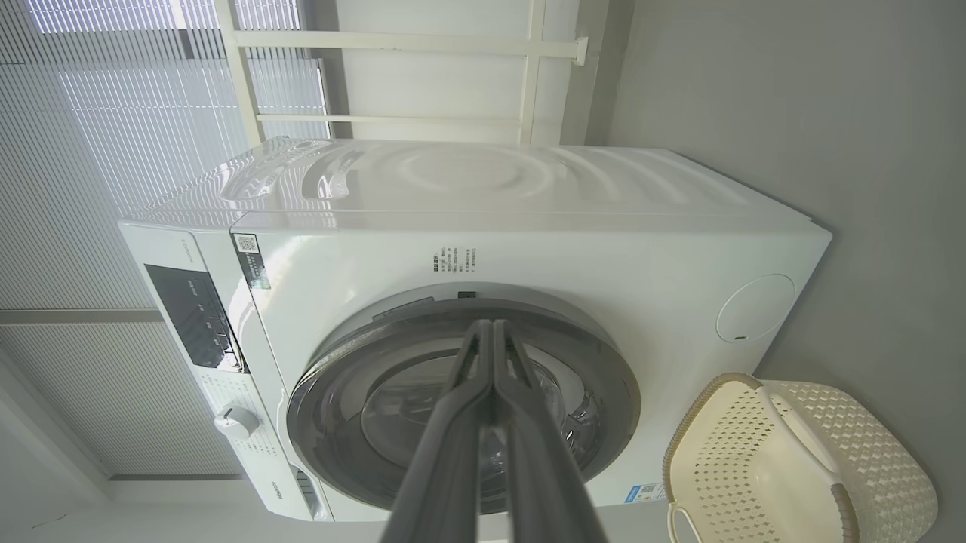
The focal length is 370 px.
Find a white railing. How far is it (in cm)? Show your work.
Location: (528, 47)
Opposite edges: (231, 73), (537, 73)
Apparent size = 537 - 231 = 306 px
Real size ~ 76.6 cm
Depth = focal length * real size / apparent size = 370 * 76.6 / 306 = 92.6 cm
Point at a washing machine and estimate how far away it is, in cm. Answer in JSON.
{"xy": [330, 255], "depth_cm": 37.8}
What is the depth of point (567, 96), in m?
1.060
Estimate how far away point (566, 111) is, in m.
1.080
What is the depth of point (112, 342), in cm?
139.4
